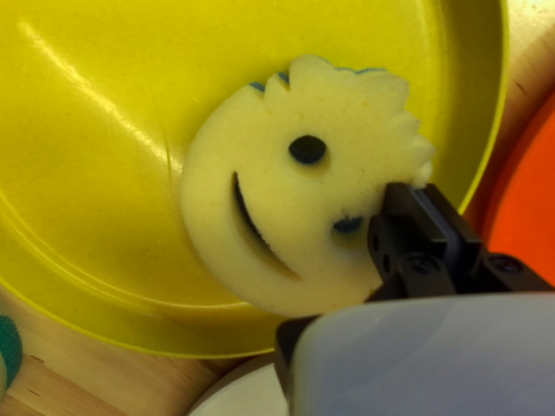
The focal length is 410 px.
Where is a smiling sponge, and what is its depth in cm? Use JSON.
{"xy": [308, 140], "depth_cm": 16.4}
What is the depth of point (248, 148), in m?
0.162
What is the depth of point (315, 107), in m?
0.151
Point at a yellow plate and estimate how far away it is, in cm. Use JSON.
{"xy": [53, 94], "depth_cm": 18.6}
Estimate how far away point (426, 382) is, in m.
0.065
